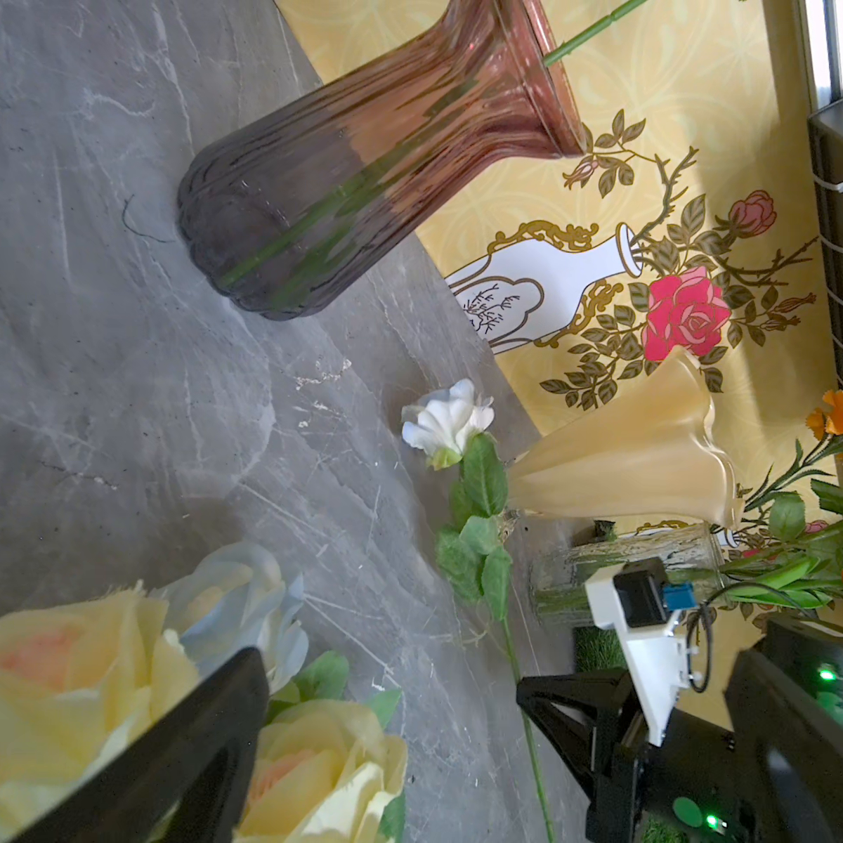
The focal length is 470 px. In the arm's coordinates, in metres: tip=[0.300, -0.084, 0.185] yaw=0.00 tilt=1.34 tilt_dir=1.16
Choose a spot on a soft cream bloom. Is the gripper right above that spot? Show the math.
Soft cream bloom: pixel (446, 416)
Going straight down, the gripper lands at: (60, 722)
Error right in the image ≈ 0.153 m
Error up in the image ≈ 0.203 m
Image right, in the arm's axes = (cos(yaw), sin(yaw)) = (cos(0.00), sin(0.00)) = (1.000, 0.000)
Image up, in the arm's axes = (-sin(yaw), cos(yaw)) = (0.000, 1.000)
Move = error right · image right + error up · image up = 0.153 · (1.000, 0.000) + 0.203 · (0.000, 1.000) = (0.153, 0.203) m
Goal = tip + move = (0.300, -0.084) + (0.153, 0.203) = (0.453, 0.119) m
Distance to move = √(0.153² + 0.203²) = 0.254 m
Lined up (within 0.02 m)? 0.254 ≥ 0.02, so no
